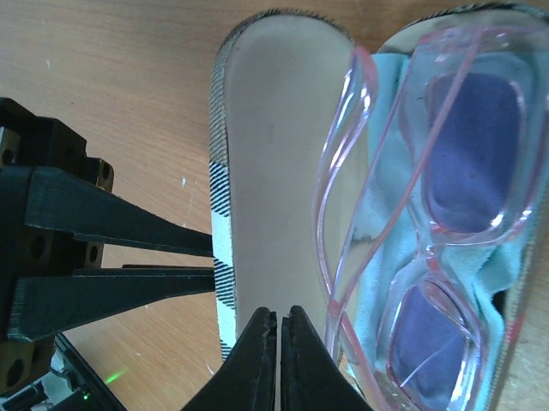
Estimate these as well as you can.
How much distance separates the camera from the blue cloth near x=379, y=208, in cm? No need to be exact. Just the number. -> 14
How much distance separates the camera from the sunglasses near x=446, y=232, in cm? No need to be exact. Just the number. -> 12
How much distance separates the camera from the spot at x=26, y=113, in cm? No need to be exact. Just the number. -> 12
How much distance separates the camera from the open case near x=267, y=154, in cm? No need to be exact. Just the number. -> 10
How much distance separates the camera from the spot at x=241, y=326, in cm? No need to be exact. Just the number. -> 11
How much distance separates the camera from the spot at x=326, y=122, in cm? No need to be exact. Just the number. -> 11
